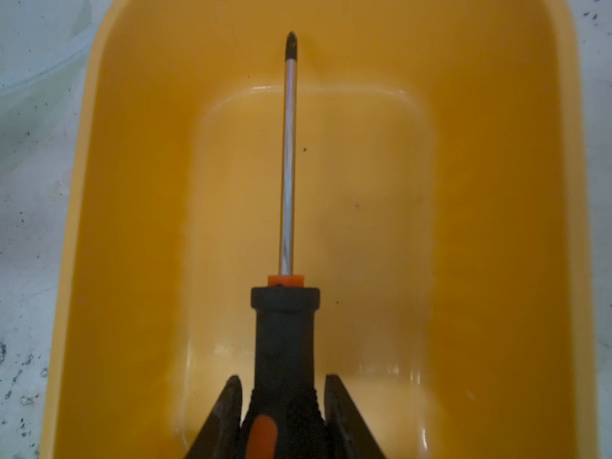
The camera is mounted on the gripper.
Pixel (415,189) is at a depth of 144 millimetres.
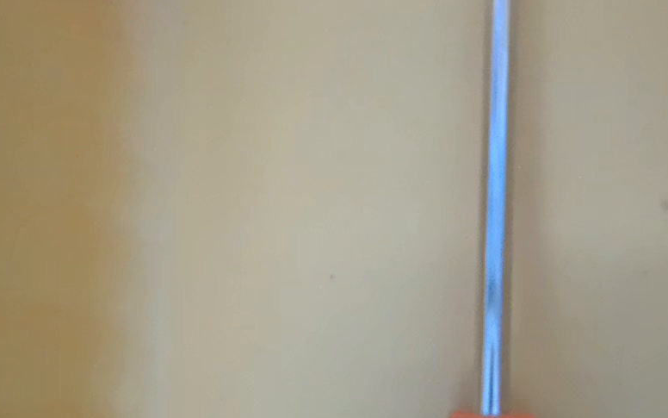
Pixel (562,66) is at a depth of 102 millimetres.
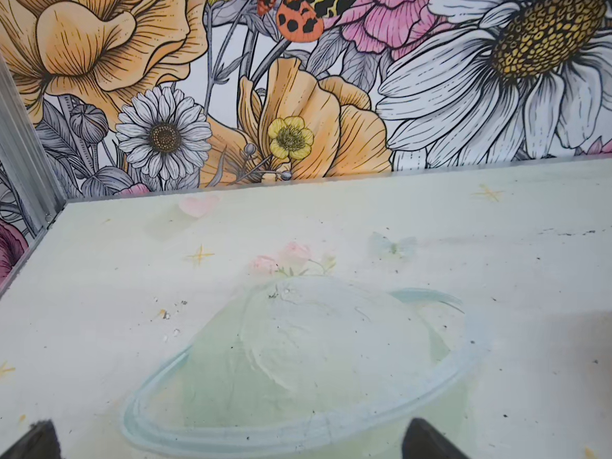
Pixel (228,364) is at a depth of 264 millimetres.
